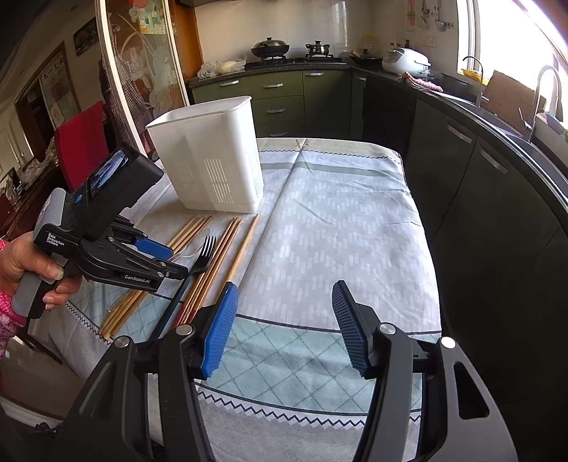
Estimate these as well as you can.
The camera is separated from the spot at pixel (455, 292) by 0.671 meters.
In camera coordinates, the spot at pixel (258, 384) has a depth of 0.168 meters.
The front-to-back separation from the spot at pixel (247, 309) back to the spot at pixel (336, 202) is 0.099 meters.
Checking the spot at pixel (148, 368) against the spot at pixel (172, 277), the farther from the camera turns out to be the spot at pixel (172, 277).
The spot at pixel (247, 309) and the spot at pixel (172, 277) sit about 0.094 meters from each other.
The estimated depth of the spot at pixel (248, 296) from the camera is 0.232 meters.
Straight-line distance, the spot at pixel (455, 292) to the spot at pixel (258, 384): 0.900 meters.
